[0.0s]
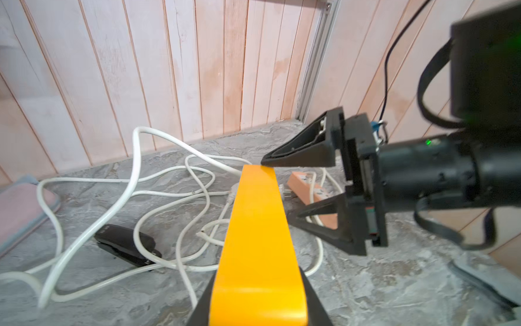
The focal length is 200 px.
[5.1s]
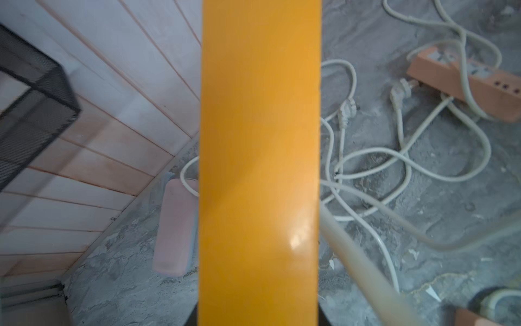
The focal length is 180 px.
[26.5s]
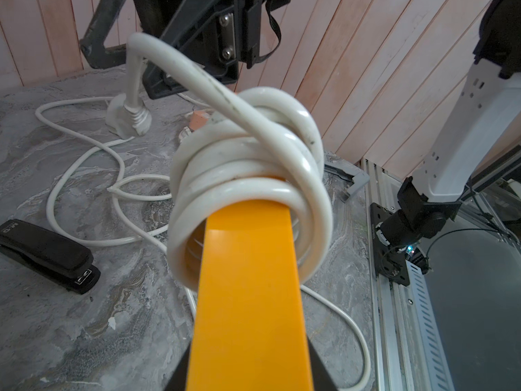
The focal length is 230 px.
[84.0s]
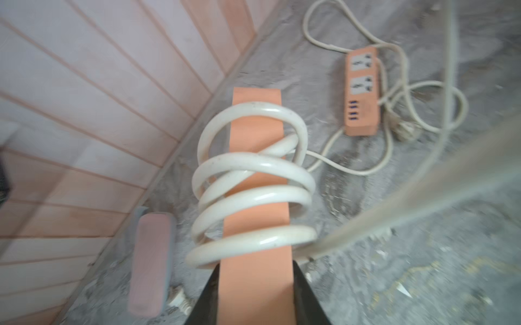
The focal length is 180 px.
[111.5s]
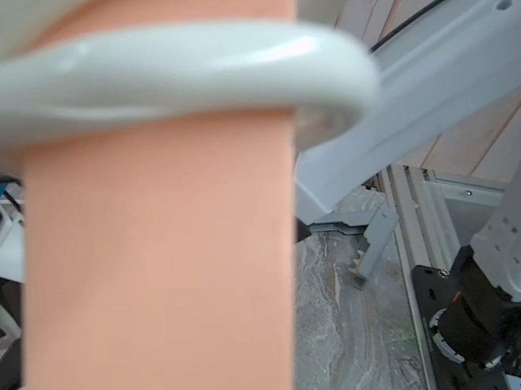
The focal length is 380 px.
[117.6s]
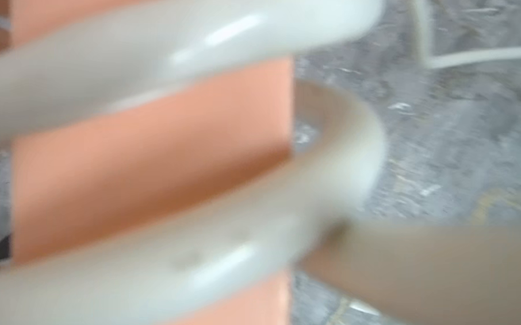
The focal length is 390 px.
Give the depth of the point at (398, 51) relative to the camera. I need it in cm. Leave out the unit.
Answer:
29.8
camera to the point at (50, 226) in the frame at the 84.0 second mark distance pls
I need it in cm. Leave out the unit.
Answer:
31.0
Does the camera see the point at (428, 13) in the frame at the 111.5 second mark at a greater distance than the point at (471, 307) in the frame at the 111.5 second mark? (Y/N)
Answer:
N
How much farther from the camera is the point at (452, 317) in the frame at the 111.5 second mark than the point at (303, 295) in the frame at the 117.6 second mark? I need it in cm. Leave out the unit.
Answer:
22.2
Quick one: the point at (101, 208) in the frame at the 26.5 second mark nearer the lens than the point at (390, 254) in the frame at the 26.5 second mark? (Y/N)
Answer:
Y
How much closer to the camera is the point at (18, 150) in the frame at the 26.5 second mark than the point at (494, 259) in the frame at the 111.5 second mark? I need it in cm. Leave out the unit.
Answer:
11.5
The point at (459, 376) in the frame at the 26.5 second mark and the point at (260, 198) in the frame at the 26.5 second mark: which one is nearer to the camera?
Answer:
point at (260, 198) in the frame at the 26.5 second mark
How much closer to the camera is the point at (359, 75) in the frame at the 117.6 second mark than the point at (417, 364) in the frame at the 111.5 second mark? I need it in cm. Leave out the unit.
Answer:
21.1
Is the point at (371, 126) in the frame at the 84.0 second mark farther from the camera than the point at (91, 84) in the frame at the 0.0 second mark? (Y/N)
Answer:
N
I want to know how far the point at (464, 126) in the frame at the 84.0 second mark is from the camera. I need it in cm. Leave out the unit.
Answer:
29.6
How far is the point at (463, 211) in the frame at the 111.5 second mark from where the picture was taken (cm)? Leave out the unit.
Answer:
70.8
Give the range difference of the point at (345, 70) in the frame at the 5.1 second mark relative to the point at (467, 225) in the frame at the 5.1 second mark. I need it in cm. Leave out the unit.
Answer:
12.2
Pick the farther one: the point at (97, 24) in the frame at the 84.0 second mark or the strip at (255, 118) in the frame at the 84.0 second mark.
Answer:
point at (97, 24) in the frame at the 84.0 second mark
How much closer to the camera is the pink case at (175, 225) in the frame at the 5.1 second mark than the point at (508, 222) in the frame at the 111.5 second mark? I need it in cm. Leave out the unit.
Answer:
6.1
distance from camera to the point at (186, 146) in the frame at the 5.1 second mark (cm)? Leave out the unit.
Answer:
45.1
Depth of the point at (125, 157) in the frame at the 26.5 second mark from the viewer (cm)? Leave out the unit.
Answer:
37.9
